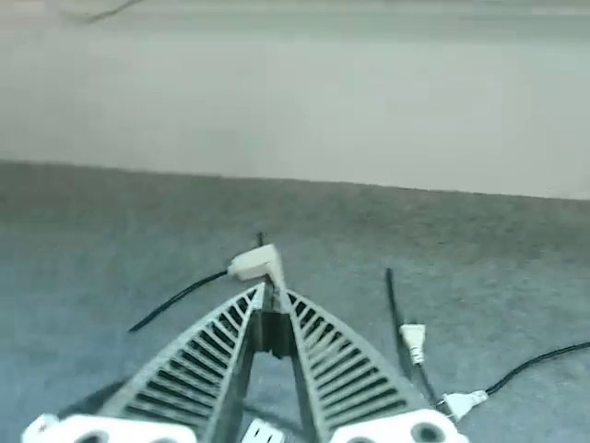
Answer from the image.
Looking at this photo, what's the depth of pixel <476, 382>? 15.1 inches
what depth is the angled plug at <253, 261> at 18.3 inches
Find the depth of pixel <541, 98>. 17.2 inches
